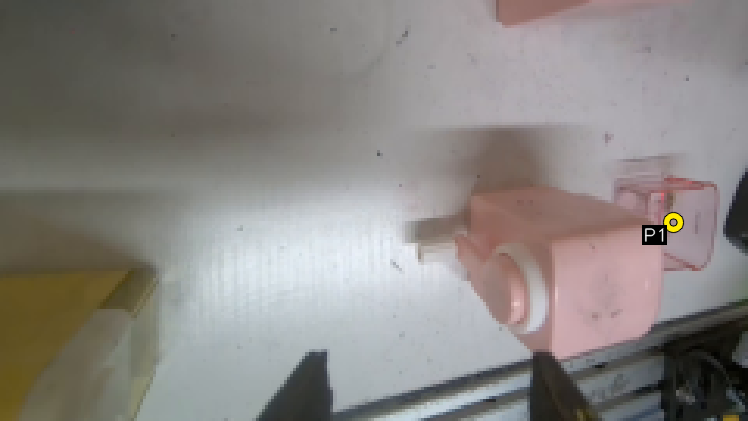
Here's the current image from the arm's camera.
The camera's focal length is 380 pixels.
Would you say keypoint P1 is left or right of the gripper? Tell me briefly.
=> Right for keypoint P1.
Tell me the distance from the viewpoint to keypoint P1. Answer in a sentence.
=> That's 266 millimetres.
